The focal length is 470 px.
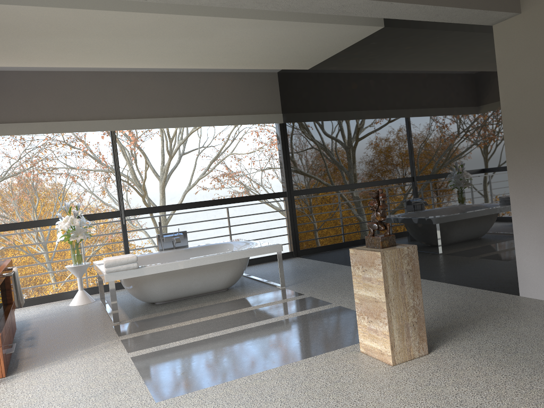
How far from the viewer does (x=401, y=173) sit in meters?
5.20

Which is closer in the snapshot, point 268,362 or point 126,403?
point 126,403

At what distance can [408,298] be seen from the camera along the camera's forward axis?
2913 mm

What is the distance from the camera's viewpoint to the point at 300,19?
4738 mm

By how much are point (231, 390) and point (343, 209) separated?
3866mm

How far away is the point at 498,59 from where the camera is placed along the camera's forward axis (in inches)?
156

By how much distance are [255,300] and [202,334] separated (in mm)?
1105

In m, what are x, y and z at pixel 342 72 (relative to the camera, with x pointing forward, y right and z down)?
(5.98, 0.90, -1.61)

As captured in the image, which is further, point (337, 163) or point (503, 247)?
point (337, 163)

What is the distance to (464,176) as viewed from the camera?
443 centimetres

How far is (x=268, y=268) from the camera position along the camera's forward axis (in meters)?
6.91

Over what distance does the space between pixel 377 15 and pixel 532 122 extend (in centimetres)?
154

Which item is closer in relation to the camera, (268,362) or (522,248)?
(268,362)

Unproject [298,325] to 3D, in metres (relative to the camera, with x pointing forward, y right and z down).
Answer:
(3.89, 0.22, 1.04)

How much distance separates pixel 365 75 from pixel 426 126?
1.18 metres

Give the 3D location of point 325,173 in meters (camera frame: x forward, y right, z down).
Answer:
(6.62, 0.75, -0.36)

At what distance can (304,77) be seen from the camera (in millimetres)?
6845

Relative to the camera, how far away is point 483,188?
167 inches

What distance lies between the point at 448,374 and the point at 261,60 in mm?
4460

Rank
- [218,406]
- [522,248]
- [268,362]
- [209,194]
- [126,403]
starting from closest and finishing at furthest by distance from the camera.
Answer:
[218,406] → [126,403] → [268,362] → [522,248] → [209,194]

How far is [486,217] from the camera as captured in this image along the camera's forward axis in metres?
4.25

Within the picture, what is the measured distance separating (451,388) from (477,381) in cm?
16

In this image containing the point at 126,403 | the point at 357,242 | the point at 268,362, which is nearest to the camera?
the point at 126,403
